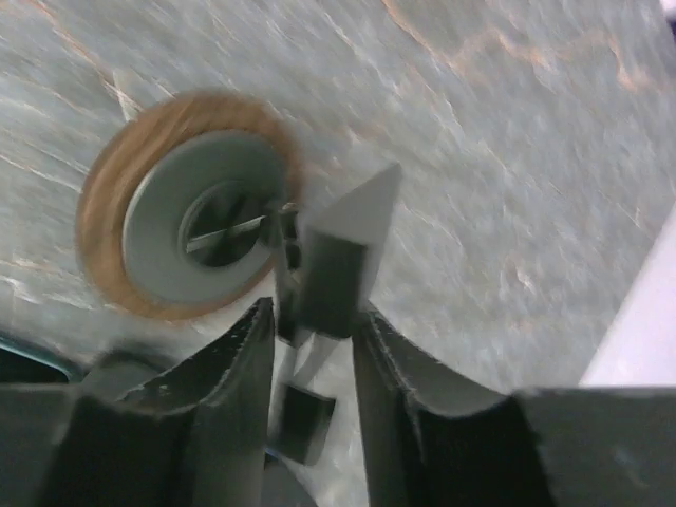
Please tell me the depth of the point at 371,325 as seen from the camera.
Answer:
11.8 centimetres
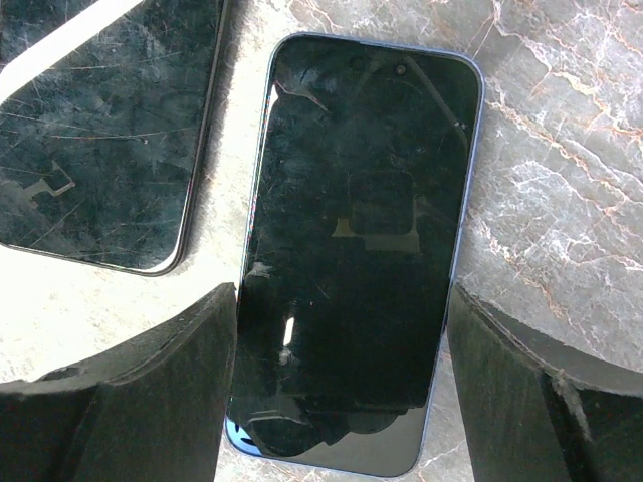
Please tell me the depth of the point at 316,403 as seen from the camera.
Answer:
15.1 centimetres
